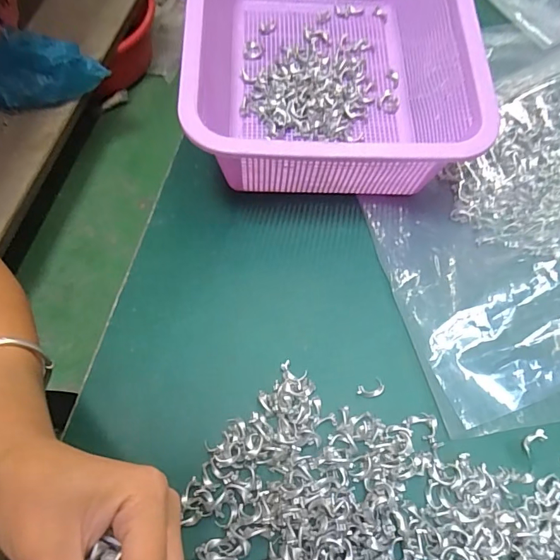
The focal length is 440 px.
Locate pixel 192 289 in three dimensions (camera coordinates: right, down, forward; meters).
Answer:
(-0.068, 0.011, 0.344)

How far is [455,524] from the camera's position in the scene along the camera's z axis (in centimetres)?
25.9

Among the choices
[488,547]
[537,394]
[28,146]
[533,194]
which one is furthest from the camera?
[28,146]

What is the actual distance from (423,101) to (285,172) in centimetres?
16.5

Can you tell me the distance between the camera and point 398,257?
362 millimetres

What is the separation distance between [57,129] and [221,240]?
0.932 metres

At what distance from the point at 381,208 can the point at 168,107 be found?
123.8cm

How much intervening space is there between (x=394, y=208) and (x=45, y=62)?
39.18 inches

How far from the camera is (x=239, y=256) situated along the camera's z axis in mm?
359

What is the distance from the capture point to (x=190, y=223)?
0.375m

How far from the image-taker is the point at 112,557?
15.6 centimetres

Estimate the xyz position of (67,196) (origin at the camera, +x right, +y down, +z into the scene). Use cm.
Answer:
(-57.8, -20.9, 123.9)

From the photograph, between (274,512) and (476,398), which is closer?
(274,512)

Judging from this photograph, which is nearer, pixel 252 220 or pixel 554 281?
pixel 554 281

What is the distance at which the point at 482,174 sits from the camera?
39.4cm

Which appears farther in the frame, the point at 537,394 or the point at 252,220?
the point at 252,220

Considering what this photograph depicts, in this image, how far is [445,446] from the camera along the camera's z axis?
0.287m

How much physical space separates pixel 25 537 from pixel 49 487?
19 mm

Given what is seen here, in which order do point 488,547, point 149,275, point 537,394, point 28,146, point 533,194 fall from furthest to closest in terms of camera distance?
point 28,146
point 533,194
point 149,275
point 537,394
point 488,547

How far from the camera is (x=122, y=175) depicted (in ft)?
4.271

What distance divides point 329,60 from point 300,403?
0.329m

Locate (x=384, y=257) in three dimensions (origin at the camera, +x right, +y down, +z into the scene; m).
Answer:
(0.083, -0.013, 0.361)

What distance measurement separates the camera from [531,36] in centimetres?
48.9
